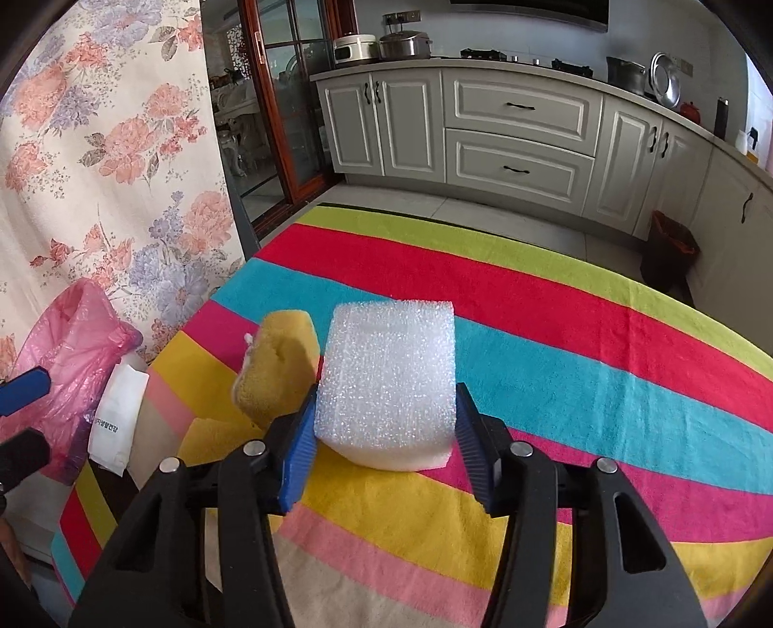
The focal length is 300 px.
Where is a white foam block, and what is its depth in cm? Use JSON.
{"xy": [387, 384], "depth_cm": 10.8}
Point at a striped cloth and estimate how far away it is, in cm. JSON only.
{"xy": [589, 363], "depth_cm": 16.7}
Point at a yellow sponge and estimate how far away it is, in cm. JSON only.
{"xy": [275, 380], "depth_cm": 13.3}
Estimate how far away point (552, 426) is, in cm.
14.5
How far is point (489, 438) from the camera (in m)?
0.082
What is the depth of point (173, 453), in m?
0.156
